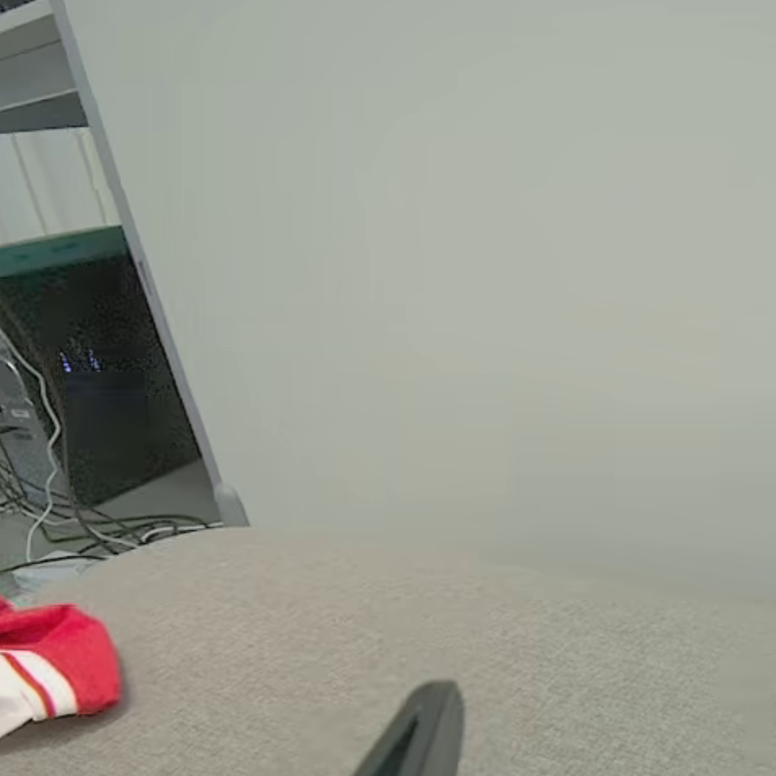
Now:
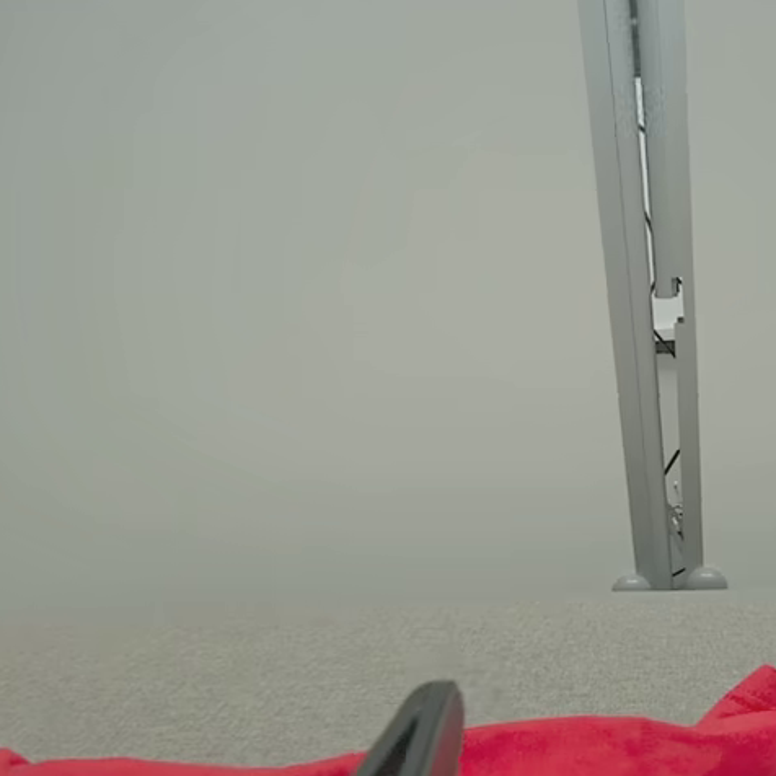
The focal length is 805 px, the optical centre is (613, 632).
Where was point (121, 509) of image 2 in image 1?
[495, 436]
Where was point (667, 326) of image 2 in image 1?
out of view
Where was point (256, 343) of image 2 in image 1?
[675, 274]
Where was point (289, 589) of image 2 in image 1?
[641, 551]
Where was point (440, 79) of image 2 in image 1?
out of view
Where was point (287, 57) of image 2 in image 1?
out of view
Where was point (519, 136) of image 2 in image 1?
out of view
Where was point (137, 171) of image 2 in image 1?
[591, 64]
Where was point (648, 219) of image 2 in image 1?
out of view
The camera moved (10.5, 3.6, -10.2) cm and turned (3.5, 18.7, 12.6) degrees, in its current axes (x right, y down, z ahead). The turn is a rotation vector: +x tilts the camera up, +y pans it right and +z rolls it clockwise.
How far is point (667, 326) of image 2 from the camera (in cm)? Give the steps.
Match in image 1: out of view, so can't triangulate
Depth ≈ 67.5 cm
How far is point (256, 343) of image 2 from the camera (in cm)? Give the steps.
Match in image 1: (675, 274)
Lens distortion: small
Corrected for the turn = (675, 274) rotated by (-3.5, -18.7, -12.6) degrees = (334, 341)
Parallax in x = 334 − 256 = 78 px
Pixels from centre = 334 − 613 = -279 px
Depth = (focal length × move right − pixels from centre × move ahead) / parallax = (805 × 10.5 − (-279) × (-10.2)) / 78 = (8452.5 − 2845.8) / 78 = 5606.7 / 78 = 71.9 cm
